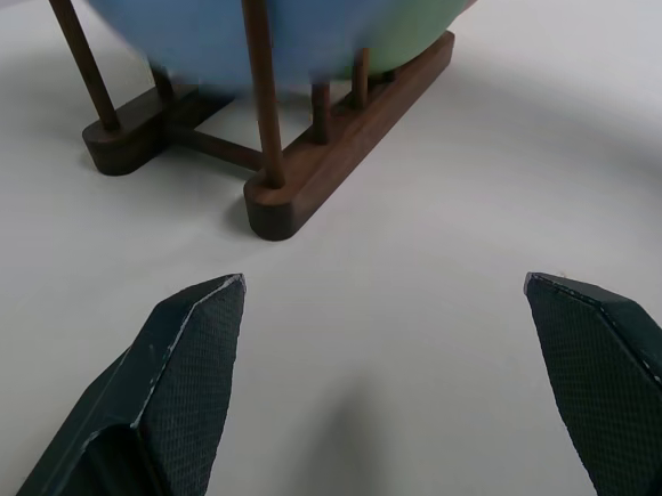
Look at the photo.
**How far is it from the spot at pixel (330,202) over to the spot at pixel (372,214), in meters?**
0.021m

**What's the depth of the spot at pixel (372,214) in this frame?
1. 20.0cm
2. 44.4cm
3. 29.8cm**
1.

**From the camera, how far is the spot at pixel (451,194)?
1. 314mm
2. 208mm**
2.

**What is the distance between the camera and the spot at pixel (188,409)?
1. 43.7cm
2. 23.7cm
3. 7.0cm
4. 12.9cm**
3.

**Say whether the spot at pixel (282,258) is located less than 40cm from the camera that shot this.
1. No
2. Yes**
2.

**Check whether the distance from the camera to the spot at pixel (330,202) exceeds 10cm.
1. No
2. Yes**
2.

